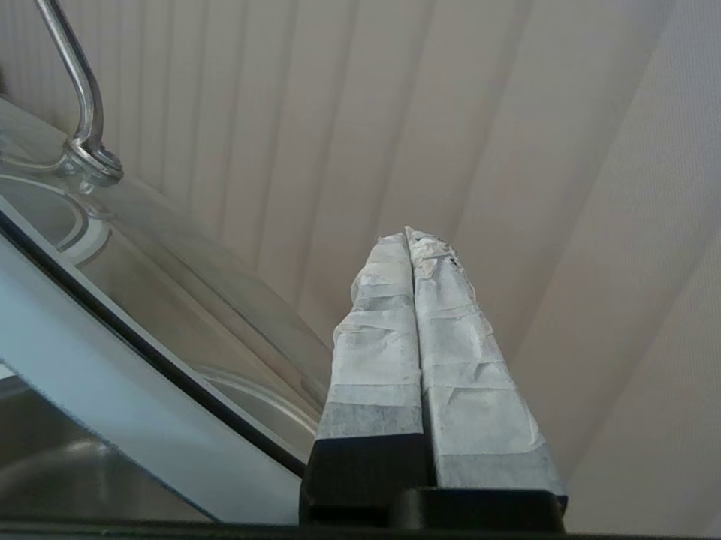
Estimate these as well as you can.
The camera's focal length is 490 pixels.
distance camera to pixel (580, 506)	33.1 centimeters
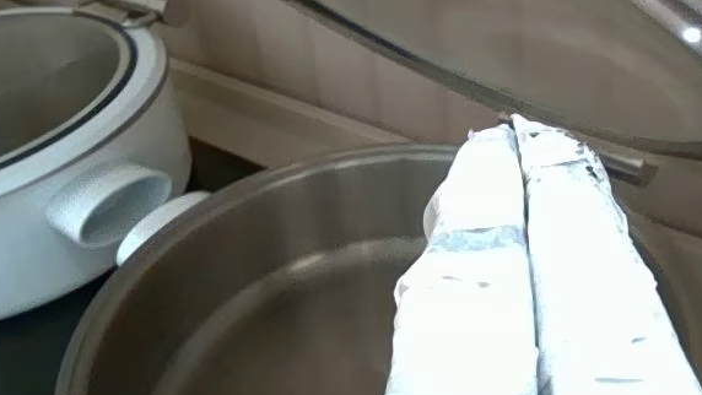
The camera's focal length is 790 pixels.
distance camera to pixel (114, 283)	46.2 centimeters
